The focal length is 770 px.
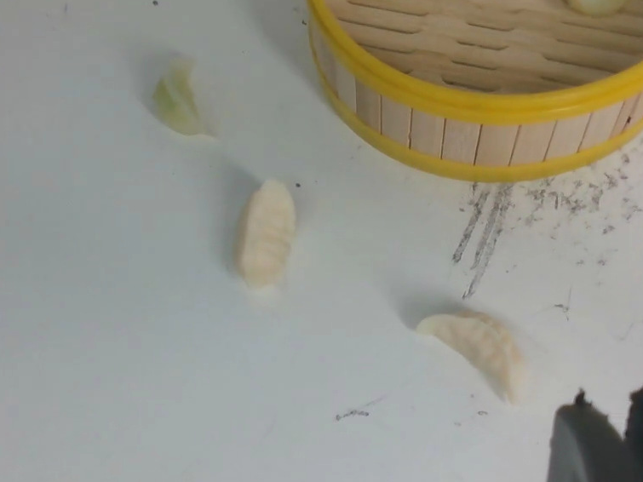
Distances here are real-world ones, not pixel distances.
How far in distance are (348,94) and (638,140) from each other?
16.5 cm

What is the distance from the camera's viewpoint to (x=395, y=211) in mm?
435

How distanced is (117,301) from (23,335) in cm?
5.4

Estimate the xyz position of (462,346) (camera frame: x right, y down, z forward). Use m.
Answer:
(0.070, 0.053, 0.385)

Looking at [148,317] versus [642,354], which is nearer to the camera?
[642,354]

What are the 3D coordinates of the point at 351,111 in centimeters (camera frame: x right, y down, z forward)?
(1.7, -7.4, 45.0)

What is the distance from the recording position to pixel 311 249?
16.87 inches

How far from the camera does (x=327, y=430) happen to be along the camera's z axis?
38.0cm

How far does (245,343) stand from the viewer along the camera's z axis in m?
0.41

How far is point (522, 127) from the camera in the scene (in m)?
0.39

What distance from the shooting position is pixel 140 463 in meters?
0.38

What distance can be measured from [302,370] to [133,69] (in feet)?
0.77

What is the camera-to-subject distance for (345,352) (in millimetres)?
398

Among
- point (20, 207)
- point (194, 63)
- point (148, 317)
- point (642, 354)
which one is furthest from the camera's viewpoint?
point (194, 63)

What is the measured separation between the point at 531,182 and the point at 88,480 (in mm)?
284

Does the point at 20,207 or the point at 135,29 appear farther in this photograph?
the point at 135,29

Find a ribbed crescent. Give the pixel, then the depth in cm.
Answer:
(479, 350), 37.8 cm

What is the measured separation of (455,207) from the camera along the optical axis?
0.43 m
